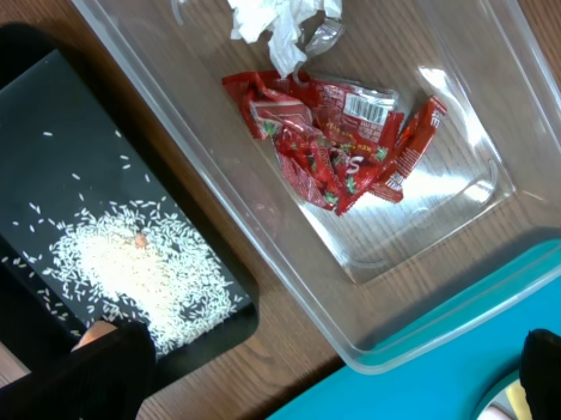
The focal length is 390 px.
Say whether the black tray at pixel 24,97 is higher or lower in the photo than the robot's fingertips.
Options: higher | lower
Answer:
higher
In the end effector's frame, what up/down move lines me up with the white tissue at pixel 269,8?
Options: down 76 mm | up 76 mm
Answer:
up 76 mm
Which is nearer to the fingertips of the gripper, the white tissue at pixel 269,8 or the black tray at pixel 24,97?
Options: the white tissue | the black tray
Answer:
the white tissue
